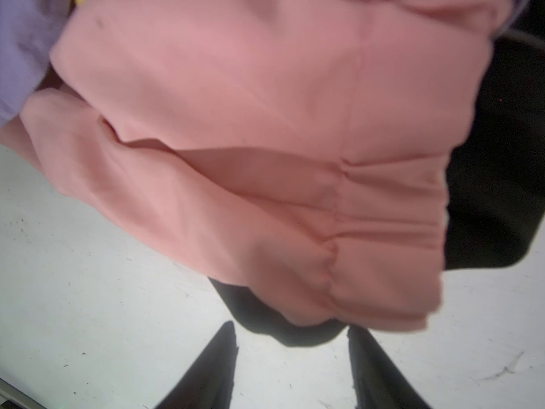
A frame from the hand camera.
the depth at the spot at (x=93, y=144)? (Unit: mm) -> 153 millimeters
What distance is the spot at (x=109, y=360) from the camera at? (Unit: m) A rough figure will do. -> 0.31 meters
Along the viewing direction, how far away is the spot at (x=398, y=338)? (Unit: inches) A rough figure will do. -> 6 inches
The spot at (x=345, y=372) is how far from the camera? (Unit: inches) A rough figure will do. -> 7 inches
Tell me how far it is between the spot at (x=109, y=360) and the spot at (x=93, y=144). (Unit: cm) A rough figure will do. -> 29 centimeters
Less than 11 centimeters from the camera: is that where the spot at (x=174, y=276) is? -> No
